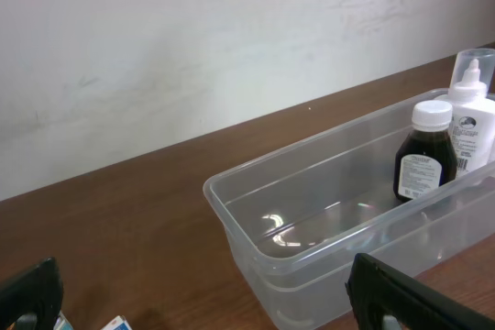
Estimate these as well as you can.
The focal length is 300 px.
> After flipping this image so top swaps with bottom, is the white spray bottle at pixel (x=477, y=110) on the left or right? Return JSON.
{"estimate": "right"}
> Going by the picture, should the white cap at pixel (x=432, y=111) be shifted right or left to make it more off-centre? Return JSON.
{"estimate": "right"}
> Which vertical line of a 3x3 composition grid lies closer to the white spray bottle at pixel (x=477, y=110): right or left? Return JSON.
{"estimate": "right"}
